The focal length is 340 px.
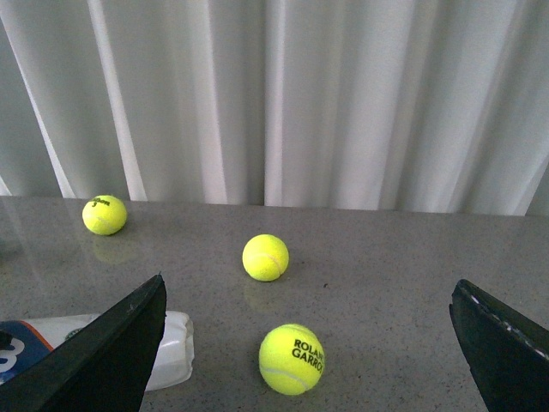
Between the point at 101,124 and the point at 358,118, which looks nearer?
the point at 358,118

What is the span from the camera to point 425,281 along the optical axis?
0.527 meters

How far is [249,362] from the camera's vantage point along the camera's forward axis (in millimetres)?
392

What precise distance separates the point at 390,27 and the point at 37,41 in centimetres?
57.6

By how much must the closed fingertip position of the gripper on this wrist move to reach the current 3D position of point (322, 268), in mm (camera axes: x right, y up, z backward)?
(69, -71, -449)

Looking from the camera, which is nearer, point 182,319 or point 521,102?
point 182,319

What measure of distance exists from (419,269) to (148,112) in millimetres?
553

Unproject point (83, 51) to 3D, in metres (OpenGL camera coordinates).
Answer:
(-0.338, 0.279, -0.597)

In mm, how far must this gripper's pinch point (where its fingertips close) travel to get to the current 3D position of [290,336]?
272

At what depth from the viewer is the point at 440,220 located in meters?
0.693

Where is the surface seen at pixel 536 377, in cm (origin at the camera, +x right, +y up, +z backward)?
(5.4, -3.5, -7.0)

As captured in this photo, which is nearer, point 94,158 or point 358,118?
point 358,118

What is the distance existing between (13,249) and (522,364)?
704mm

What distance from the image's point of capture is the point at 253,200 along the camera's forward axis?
0.754 m

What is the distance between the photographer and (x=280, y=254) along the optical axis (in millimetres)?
494

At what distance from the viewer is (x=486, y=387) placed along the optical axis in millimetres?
85

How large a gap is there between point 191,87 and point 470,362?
623mm

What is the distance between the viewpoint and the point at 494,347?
0.081m

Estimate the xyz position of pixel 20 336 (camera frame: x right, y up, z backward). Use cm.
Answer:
(-21.9, -10.9, -29.1)

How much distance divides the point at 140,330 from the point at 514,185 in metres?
0.798

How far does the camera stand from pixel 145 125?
0.642m

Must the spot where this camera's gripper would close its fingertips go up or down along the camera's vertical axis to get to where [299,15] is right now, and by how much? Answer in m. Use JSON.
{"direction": "up", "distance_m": 0.324}

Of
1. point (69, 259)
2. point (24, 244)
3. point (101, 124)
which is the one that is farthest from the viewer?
point (101, 124)

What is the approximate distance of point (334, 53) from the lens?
58.6 centimetres

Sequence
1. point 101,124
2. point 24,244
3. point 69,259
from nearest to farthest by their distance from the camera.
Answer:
point 69,259, point 24,244, point 101,124

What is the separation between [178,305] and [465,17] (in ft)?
2.057

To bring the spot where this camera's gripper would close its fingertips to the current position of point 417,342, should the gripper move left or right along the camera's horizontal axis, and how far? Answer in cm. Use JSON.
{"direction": "right", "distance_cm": 17.1}
